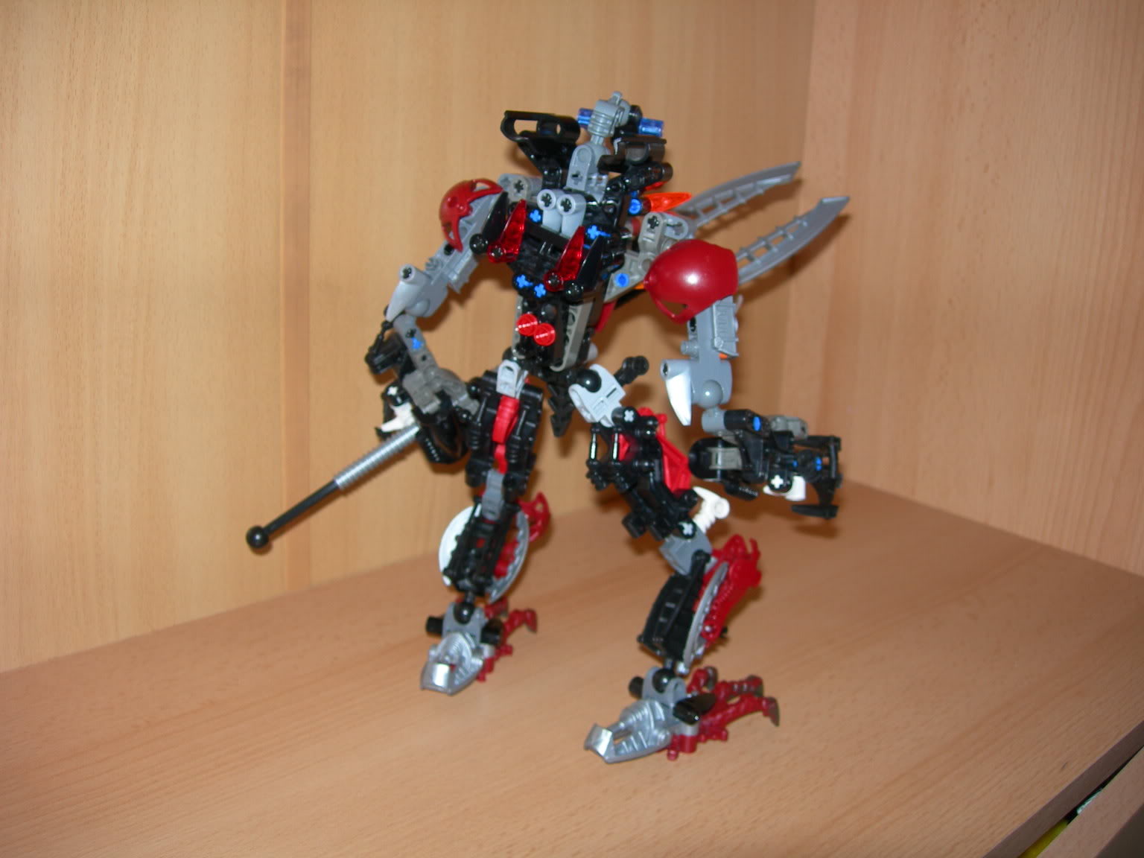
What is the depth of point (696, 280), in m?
0.447
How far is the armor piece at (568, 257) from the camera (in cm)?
46.8
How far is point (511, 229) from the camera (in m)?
0.485
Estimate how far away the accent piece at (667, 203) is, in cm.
47.5
